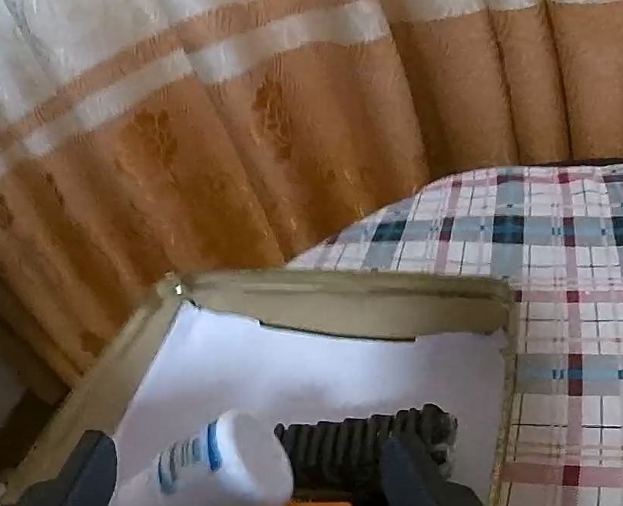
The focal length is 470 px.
which of the point at [339, 28] and the point at [42, 304] does the camera see from farther away
Answer: point at [42, 304]
Which of the point at [325, 492] or the point at [216, 448] is the shorter distance from the camera?
Answer: point at [216, 448]
Where along the depth axis is the point at [537, 56], counting from the camera, in centimetres? Number only.
Answer: 32.0
Check: the point at [408, 254] nearer than 40 cm to camera? (yes/no)
Answer: Yes.
Give the depth of the point at [553, 260] relative to the camera. In centimetres, please. Number only.
Answer: 25.8
How far is the point at [553, 260] away from the point at [216, 448], in centimetres? Number only.
Answer: 22.5
Measure how far the point at [325, 492] and the point at [339, 28] are from each other. In centimetres, please. Number only.
Answer: 35.6
